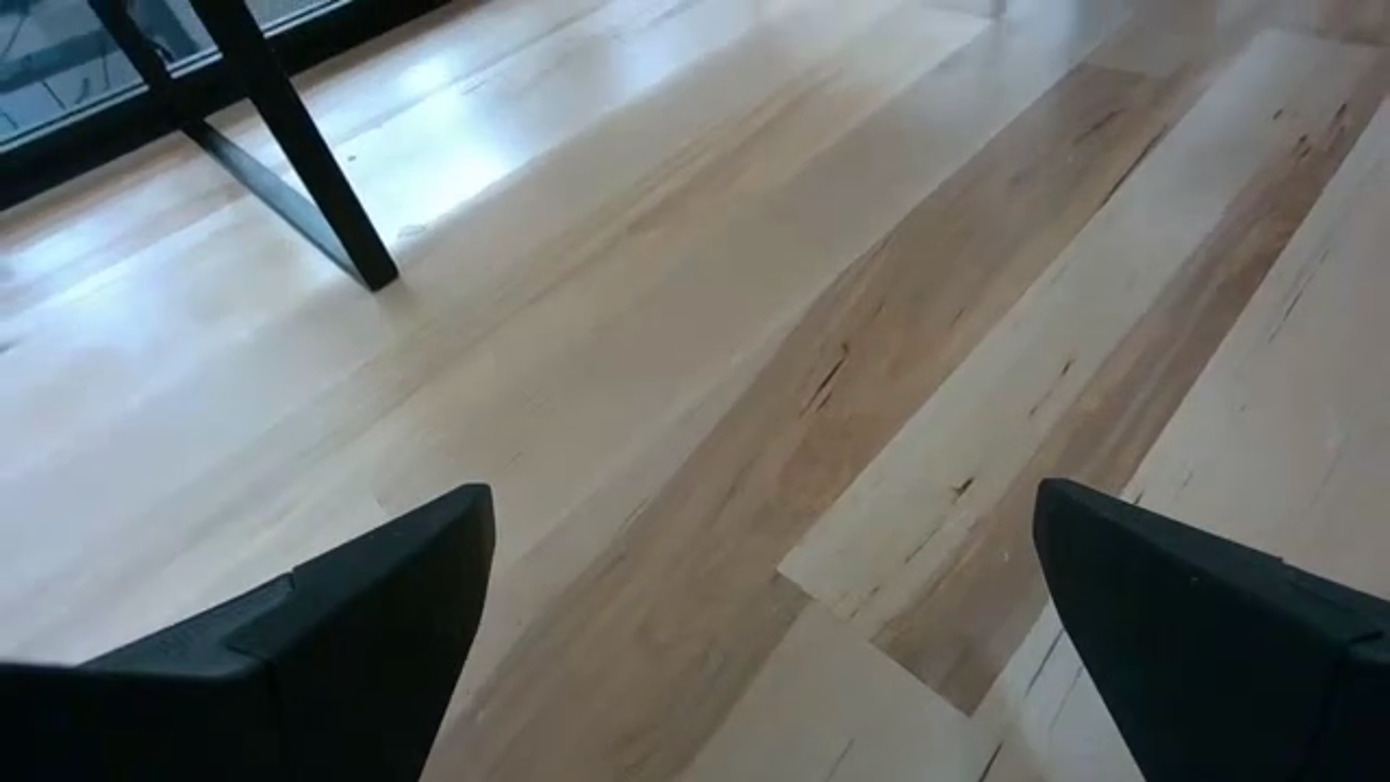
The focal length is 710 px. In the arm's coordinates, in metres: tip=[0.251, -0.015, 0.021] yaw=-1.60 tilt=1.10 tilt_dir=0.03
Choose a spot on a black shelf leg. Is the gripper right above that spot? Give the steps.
Black shelf leg: pixel (294, 142)
Where the gripper would land: (773, 629)
Offset right in the picture ~ -0.118 m
Offset up in the picture ~ 0.117 m
Picture right, in the arm's axes = (cos(yaw), sin(yaw)) = (cos(-1.60), sin(-1.60)) = (-0.029, -1.000)
Picture up, in the arm's axes = (-sin(yaw), cos(yaw)) = (1.000, -0.029)
Move = offset right * picture right + offset up * picture up = -0.118 * (-0.029, -1.000) + 0.117 * (1.000, -0.029) = (0.120, 0.115) m
Goal = tip + move = (0.251, -0.015) + (0.120, 0.115) = (0.371, 0.100) m
Distance to move = sqrt(0.120**2 + 0.115**2) = 0.166 m
Lined up (within 0.02 m)? 0.166 >= 0.02, so no
